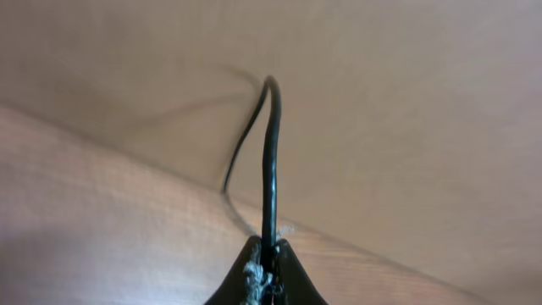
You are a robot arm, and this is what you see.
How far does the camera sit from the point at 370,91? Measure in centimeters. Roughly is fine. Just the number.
20
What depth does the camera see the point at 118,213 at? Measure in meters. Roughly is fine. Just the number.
0.24
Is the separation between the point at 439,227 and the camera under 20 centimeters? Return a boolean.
false
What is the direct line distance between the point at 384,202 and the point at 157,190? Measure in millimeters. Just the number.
265
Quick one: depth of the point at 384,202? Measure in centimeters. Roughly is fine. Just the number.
34
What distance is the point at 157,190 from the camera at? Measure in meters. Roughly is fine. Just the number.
0.28
